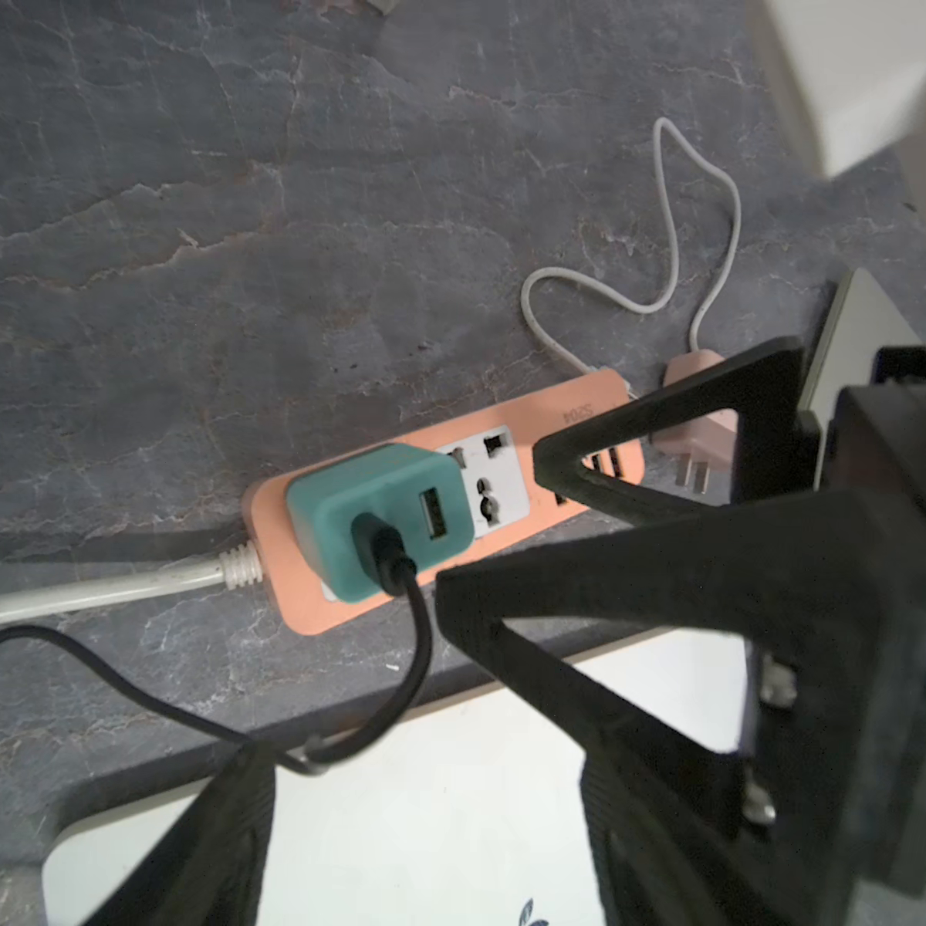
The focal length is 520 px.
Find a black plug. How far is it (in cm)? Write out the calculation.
Location: (387, 564)
Opposite edges: (363, 513), (402, 594)
Span in pixels = √((402 - 363)² + (594 - 513)²) = 90 px
True span ≈ 2.2 cm
Depth = focal length · true span / span in pixels = 520 · 2.2 / 90 = 12.7 cm
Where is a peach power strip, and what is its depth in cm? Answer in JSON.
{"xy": [567, 403], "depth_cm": 20.4}
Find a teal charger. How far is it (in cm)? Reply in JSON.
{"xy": [403, 484], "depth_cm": 14.0}
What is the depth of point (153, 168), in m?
0.174
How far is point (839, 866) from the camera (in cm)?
6.8
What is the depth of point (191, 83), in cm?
17.9
